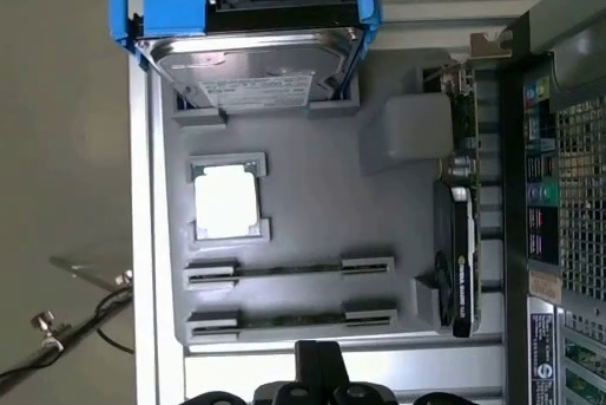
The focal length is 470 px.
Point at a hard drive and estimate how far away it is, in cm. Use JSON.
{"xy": [244, 52], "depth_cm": 20.3}
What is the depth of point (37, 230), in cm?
118.3
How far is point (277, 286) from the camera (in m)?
0.335
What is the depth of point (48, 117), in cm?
119.6
